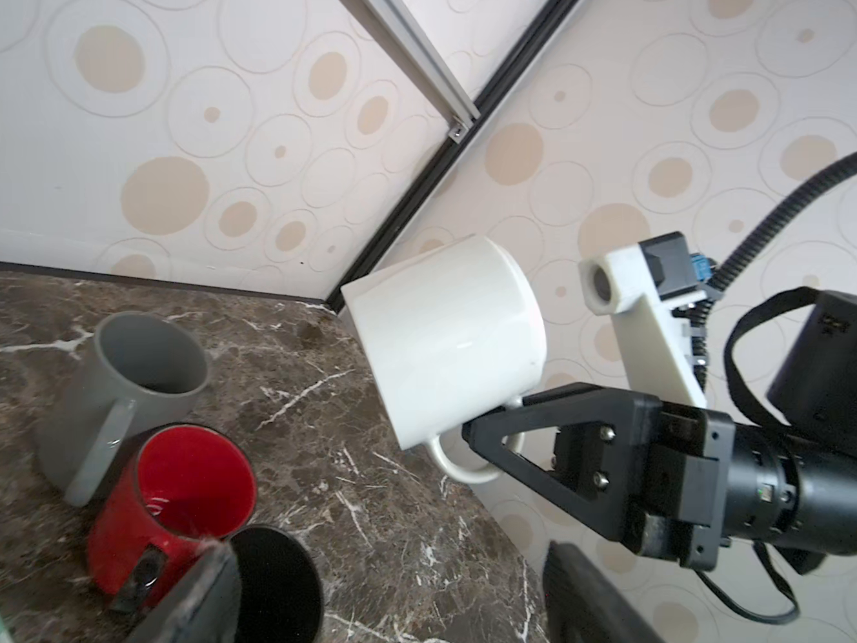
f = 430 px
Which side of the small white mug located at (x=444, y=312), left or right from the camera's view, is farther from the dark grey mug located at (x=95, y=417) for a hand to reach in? right
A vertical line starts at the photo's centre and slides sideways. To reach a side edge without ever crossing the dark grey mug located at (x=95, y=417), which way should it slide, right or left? right
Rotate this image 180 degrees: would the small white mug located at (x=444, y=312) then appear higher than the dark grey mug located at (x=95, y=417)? no
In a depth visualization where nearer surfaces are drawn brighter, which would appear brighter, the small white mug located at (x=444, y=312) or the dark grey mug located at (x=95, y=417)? the small white mug
